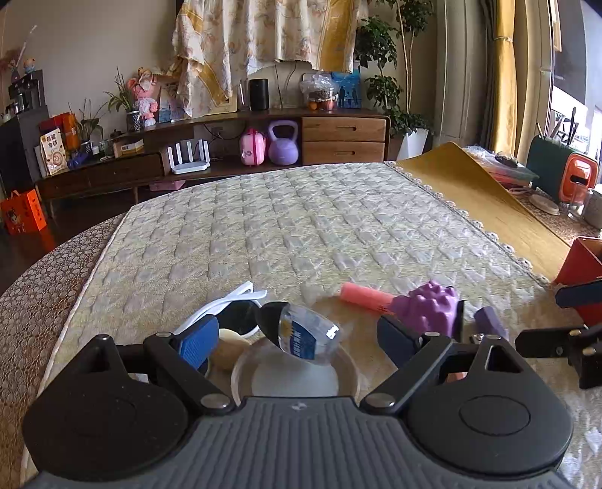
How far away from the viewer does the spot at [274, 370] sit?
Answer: around 6.4 inches
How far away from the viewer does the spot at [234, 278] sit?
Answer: around 10.6 inches
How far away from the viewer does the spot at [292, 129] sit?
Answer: around 59.6 inches
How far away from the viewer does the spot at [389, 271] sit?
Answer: around 10.8 inches
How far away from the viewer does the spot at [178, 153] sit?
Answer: around 62.2 inches
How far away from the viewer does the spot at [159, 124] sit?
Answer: around 60.2 inches
